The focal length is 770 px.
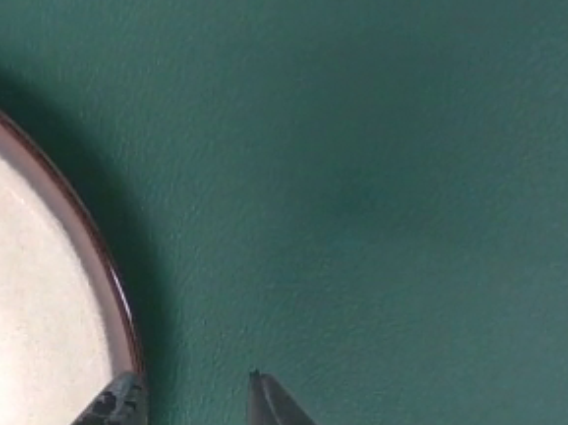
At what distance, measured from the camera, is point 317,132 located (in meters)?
0.214

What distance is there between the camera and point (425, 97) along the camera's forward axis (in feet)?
0.679

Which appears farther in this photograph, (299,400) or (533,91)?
(299,400)

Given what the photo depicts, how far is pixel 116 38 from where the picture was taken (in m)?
0.222

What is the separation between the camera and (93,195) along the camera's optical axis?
0.756ft

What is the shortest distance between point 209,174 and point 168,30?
0.136 ft

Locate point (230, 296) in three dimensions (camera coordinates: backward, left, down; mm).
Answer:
(-225, 16, 25)

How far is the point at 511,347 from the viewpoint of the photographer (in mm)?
211

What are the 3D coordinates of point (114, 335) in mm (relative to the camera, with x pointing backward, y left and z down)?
(-218, 50, 36)

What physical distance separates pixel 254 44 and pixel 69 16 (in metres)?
0.056

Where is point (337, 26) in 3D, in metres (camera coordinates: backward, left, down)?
(-0.209, -0.013, -0.048)

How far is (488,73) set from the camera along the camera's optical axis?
20.3cm

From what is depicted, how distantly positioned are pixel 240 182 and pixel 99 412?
116mm

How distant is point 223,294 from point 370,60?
0.077 m

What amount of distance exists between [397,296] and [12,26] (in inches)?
5.43

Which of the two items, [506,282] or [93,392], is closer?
[506,282]

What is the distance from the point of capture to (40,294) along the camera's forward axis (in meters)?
0.228

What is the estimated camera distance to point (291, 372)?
0.225 metres

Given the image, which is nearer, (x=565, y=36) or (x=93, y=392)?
(x=565, y=36)

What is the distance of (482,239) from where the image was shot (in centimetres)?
20.9

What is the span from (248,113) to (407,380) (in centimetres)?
8.8
